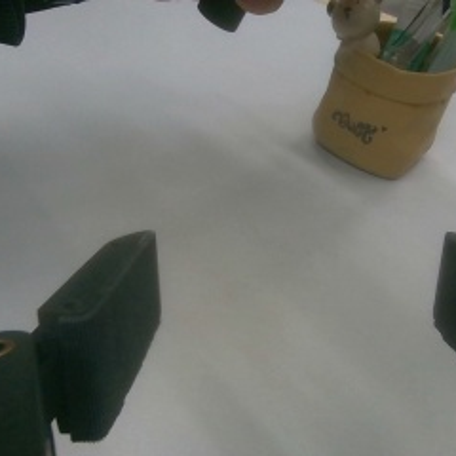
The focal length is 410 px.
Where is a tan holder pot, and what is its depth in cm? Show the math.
Location: (379, 113)
Edges: (330, 83), (438, 124)
Size in the image = √((438 - 330)² + (124 - 83)²) = 116 px
Real size ≈ 7.3 cm
Distance = focal length · real size / size in the image = 410 · 7.3 / 116 = 25.8 cm
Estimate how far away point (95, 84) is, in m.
0.349
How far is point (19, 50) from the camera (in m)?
0.383
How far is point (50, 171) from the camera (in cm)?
27.0
